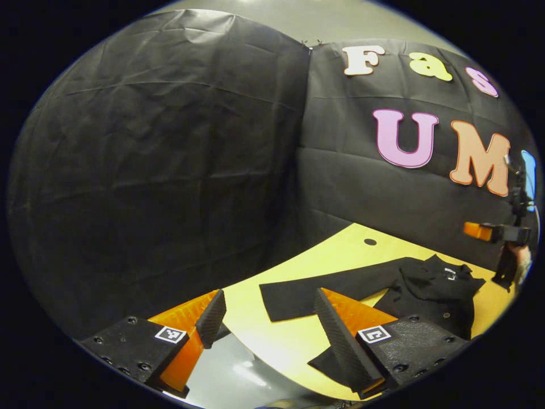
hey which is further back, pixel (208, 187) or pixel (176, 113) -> It's pixel (208, 187).
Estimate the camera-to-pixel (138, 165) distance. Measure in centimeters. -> Its depth is about 37.3 centimetres.
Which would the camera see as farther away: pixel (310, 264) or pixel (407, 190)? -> Pixel (407, 190) is farther.
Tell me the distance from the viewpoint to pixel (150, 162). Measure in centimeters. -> 39.8 centimetres or so.
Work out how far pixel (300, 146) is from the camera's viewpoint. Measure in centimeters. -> I'd say 99.2 centimetres.
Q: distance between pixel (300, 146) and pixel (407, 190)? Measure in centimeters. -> Roughly 64.2 centimetres.
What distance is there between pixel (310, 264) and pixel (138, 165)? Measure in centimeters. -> I'd say 56.2 centimetres.
